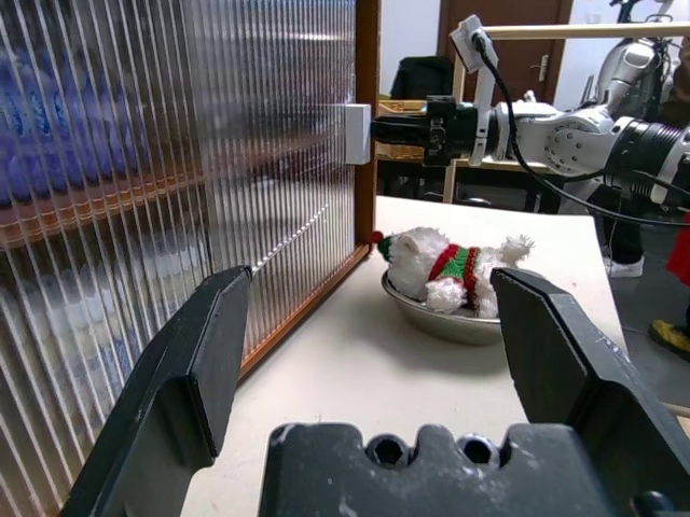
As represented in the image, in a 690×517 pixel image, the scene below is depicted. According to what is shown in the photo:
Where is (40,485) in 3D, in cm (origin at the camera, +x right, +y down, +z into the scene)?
(-14.3, 10.7, 19.6)

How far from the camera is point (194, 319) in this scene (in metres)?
0.078

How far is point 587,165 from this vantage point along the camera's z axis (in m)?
0.384

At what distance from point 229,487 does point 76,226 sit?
6.48 inches

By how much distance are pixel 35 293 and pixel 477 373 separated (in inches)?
11.63

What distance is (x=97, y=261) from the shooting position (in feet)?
0.671

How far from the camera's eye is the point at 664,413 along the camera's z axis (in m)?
0.062

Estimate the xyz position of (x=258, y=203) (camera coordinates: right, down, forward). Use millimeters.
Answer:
(-65, -43, 318)

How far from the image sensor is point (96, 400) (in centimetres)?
21.6

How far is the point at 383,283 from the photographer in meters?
0.405

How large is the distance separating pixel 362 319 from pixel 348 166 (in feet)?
0.543

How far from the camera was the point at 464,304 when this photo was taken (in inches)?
14.72

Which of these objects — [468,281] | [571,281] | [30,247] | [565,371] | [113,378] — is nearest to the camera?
[565,371]

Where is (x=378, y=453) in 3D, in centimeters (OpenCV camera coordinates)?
(0.5, 2.8, 6.1)

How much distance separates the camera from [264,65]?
0.989 feet

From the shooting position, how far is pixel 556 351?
0.076 metres

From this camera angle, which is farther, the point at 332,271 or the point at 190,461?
the point at 332,271

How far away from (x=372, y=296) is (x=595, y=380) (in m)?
0.391

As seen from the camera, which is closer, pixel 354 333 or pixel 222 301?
pixel 222 301

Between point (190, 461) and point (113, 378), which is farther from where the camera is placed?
point (113, 378)

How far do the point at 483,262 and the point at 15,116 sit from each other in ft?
1.121

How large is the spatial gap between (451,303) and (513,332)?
0.269 meters

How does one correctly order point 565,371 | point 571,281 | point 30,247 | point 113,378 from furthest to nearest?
point 571,281, point 113,378, point 30,247, point 565,371
